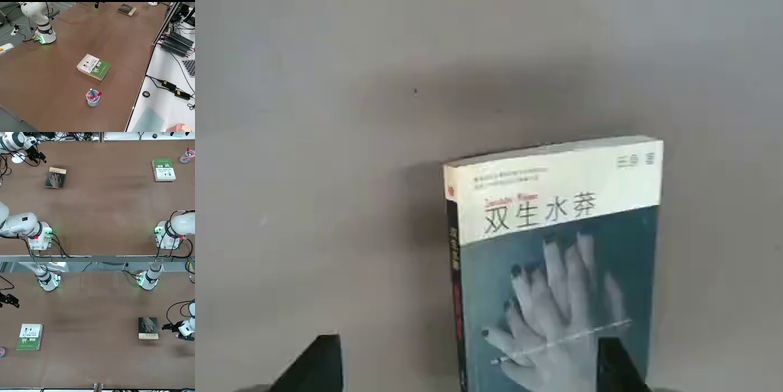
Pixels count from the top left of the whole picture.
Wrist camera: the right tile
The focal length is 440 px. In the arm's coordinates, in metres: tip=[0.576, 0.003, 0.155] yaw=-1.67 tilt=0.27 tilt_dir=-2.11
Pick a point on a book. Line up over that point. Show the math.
Book: pixel (555, 298)
Where the gripper would land: (430, 220)
Error right in the image ≈ 0.085 m
Error up in the image ≈ -0.059 m
Image right, in the arm's axes = (cos(yaw), sin(yaw)) = (cos(-1.67), sin(-1.67)) = (-0.099, -0.995)
Image up, in the arm's axes = (-sin(yaw), cos(yaw)) = (0.995, -0.099)
Move = error right × image right + error up × image up = 0.085 × (-0.099, -0.995) + (-0.059) × (0.995, -0.099) = (-0.067, -0.079) m
Goal = tip + move = (0.576, 0.003) + (-0.067, -0.079) = (0.509, -0.076) m
Length of the move = √((-0.067)² + (-0.079)²) = 0.104 m
Already lined up (within 0.02 m)? 0.104 ≥ 0.02, so no
